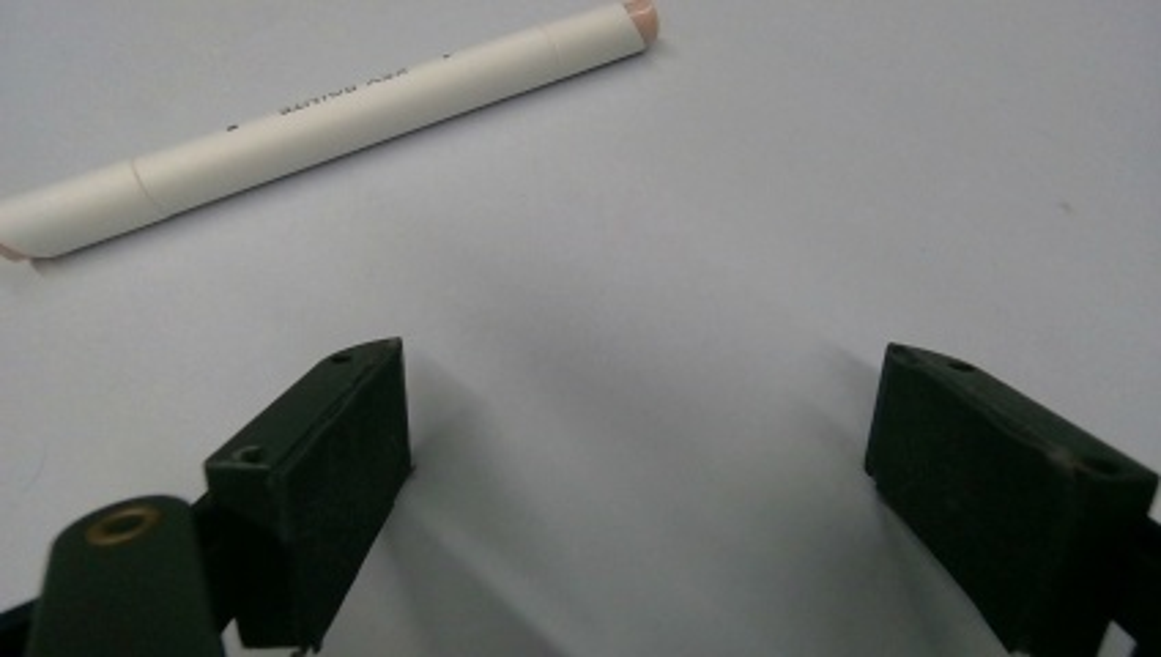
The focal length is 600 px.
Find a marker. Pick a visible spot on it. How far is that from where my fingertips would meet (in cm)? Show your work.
Where the fingertips would meet: at (626, 362), depth ≈ 11.2 cm
Marker: at (75, 212), depth ≈ 11.5 cm
Ahead = object depth - fingertip depth = 11.5 - 11.2 = 0.3 cm
Right of the fingertips ≈ -10.7 cm
Down from the fingertips ≈ -2.9 cm
Distance = sqrt(ahead^2 + right^2 + down^2) = sqrt(0.3^2 + (-10.7)^2 + (-2.9)^2) = 11.1 cm
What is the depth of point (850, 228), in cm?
12.6
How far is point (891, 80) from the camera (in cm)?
14.7
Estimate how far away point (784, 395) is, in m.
0.108
